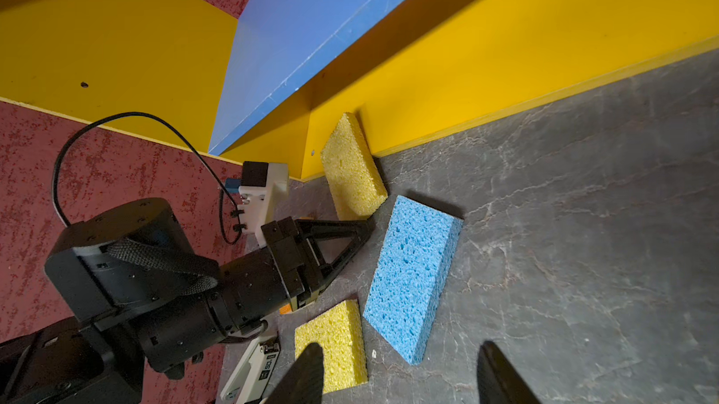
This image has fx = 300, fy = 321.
Quick one: lateral offset from the jaws to the yellow sponge? A rough figure will do.
Seen from the wrist camera, the yellow sponge is offset from the fingertips by 5 centimetres left.
how far do I still have to push forward to be even with the yellow sponge
A rough figure will do.
The along-axis distance from the fingertips to the yellow sponge works out to 26 centimetres.
